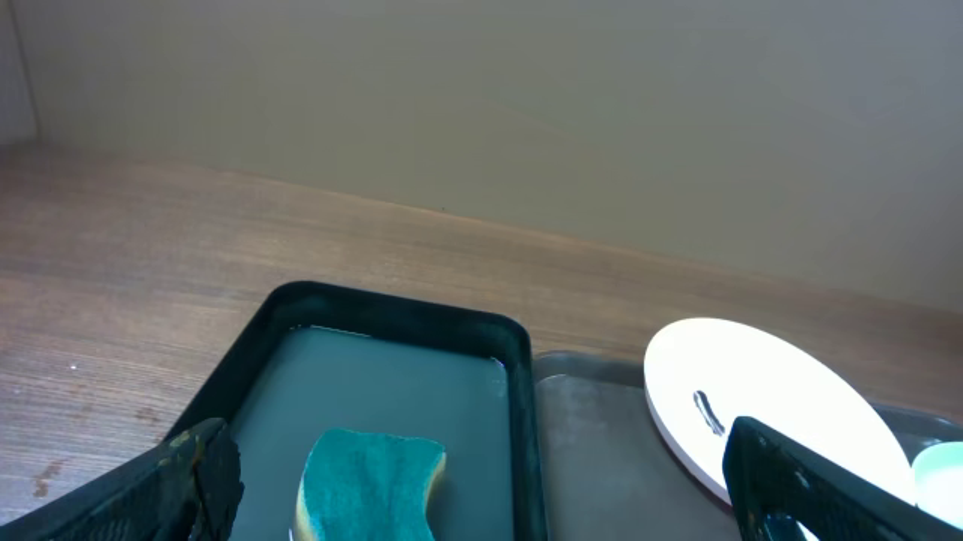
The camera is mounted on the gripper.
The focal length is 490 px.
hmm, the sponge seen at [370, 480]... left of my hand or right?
left
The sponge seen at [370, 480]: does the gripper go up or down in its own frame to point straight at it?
down
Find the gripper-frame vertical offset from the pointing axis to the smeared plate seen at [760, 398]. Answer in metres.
down: 0.188
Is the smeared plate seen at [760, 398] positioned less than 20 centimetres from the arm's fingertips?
no
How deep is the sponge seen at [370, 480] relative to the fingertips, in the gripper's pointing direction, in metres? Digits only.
0.099
